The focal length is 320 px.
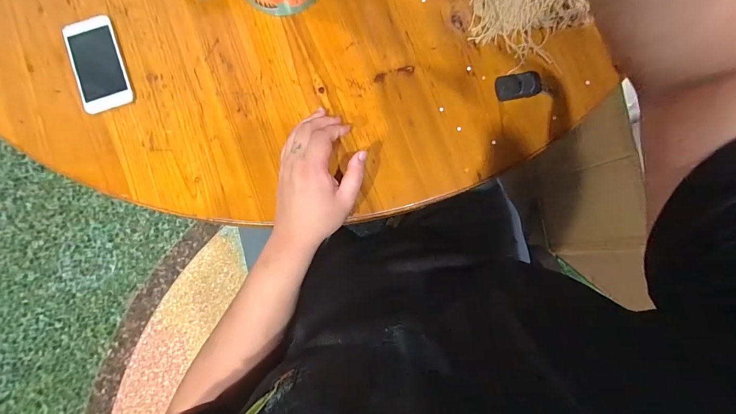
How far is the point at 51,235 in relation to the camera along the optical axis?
1171mm

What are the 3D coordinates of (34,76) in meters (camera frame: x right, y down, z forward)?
(-0.465, -0.181, 0.451)

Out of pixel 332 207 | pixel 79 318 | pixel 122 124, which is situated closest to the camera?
pixel 332 207

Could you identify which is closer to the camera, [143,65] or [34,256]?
[143,65]

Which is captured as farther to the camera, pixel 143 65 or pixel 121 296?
pixel 121 296

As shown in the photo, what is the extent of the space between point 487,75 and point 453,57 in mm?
55

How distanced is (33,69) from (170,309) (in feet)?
3.015

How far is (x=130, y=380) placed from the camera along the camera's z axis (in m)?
1.106

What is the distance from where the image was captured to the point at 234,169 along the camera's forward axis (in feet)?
1.451

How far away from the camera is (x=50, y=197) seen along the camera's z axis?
118.7 cm

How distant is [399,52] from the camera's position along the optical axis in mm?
470

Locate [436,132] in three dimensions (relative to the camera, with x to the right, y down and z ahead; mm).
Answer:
(97, -105, 459)

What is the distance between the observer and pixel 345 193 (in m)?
0.382

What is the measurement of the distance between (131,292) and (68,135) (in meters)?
0.916

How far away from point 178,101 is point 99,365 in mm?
1159

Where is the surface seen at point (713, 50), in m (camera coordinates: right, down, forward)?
(0.236, -0.107, 0.221)

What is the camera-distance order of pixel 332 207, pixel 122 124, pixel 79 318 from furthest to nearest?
pixel 79 318 > pixel 122 124 > pixel 332 207

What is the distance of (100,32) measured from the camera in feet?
1.493

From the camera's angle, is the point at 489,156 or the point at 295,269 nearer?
the point at 295,269

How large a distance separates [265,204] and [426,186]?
0.221 meters

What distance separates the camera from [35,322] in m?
1.125

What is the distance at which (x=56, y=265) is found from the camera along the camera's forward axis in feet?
3.778

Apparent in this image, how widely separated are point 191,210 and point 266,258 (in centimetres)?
13.3
